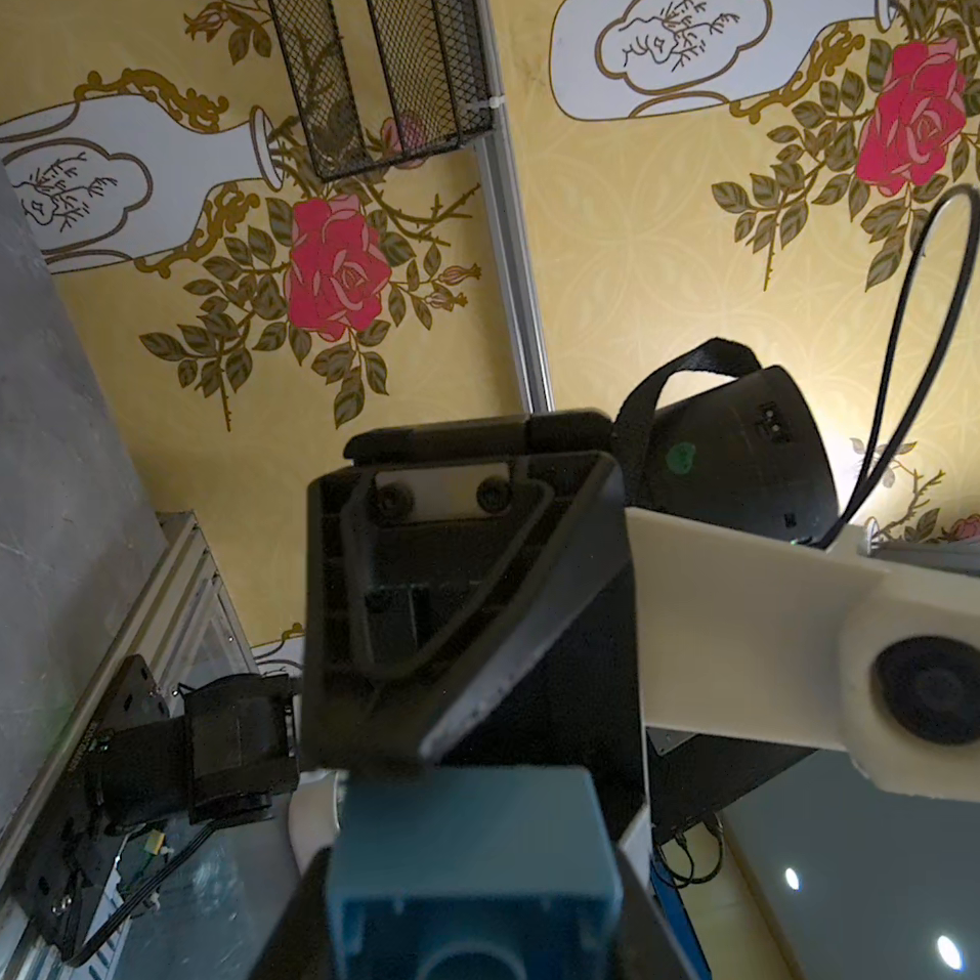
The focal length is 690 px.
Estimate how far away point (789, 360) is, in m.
0.762
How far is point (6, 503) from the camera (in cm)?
46.1
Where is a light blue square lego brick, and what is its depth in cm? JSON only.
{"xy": [473, 878], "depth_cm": 7.3}
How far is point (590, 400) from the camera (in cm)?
76.3
